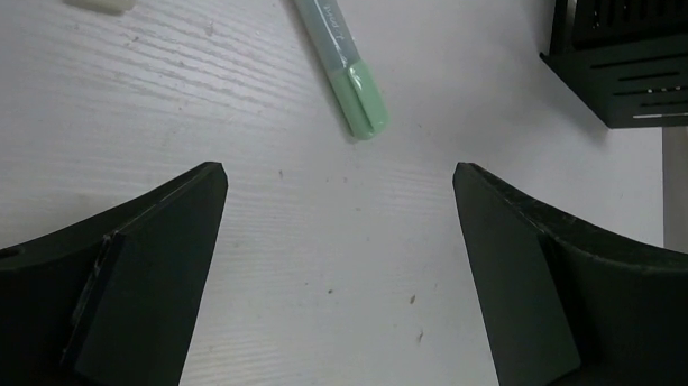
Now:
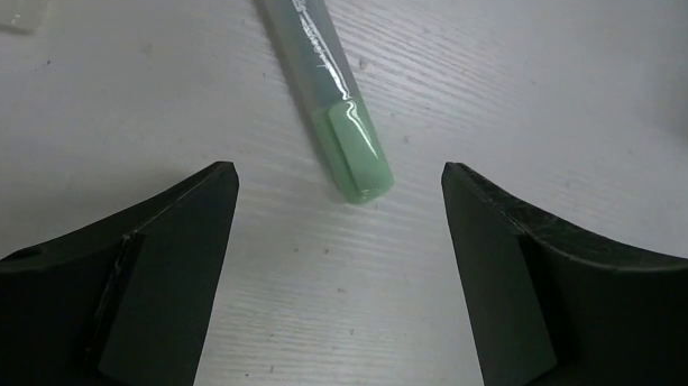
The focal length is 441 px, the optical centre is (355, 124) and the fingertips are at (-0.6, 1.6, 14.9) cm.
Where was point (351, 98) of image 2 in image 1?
[357, 61]
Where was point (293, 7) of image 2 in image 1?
out of view
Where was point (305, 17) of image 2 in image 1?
[324, 1]
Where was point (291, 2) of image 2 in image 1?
out of view
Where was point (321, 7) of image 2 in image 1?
out of view
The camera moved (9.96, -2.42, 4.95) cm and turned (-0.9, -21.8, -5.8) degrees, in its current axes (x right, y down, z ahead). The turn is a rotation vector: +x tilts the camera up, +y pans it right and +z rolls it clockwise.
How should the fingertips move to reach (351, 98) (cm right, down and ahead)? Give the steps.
Match in image 1: (357, 61)
Lens distortion: small
With the camera's turn undone = (357, 61) rotated by (0.9, 21.8, 5.8) degrees = (541, 58)
Shift in x = 541 - 351 = 190 px
Pixels from centre = 541 - 355 = 186 px
Depth = (focal length * move right - pixels from centre * move ahead) / shift = (441 * 9.96 - 186 * 4.95) / 190 = (4392.36 - 920.7) / 190 = 3471.66 / 190 = 18.3 cm
Right of the camera = (x - centre x) * depth / focal length = (351 - 355) * 18.3 / 441 = -0.2 cm
Down from the camera = (y - centre y) * depth / focal length = (98 - 124) * 18.3 / 441 = -1.1 cm
Offset = (right, down, depth) - fingertips = (-0.2, -1.1, 18.3) - (-0.6, 1.6, 14.9) = (0.4, -2.7, 3.4) cm
Would closing now pinch that exact spot? no
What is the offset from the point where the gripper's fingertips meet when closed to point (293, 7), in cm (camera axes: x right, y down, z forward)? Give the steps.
Match in image 1: out of view, so can't triangulate
Depth by eye: about 17.7 cm
Right of the camera = (x - centre x) * depth / focal length = (293 - 355) * 17.7 / 441 = -2.5 cm
Down from the camera = (y - centre y) * depth / focal length = (7 - 124) * 17.7 / 441 = -4.7 cm
Offset = (right, down, depth) - fingertips = (-2.5, -4.7, 17.7) - (-0.6, 1.6, 14.9) = (-1.9, -6.3, 2.8) cm
Would closing now pinch that exact spot? no
